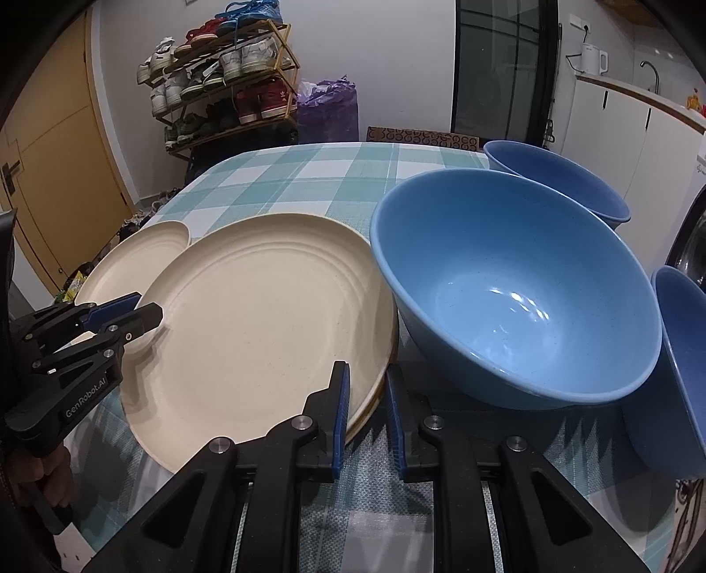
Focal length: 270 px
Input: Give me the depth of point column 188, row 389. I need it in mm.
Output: Approximately 148mm
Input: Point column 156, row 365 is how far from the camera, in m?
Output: Approximately 0.153m
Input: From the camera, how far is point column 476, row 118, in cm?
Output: Approximately 139.8cm
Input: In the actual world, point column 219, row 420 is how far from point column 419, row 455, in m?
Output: Approximately 0.125m
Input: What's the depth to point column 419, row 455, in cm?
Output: Approximately 6.8cm
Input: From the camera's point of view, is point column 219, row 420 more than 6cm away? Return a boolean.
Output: True
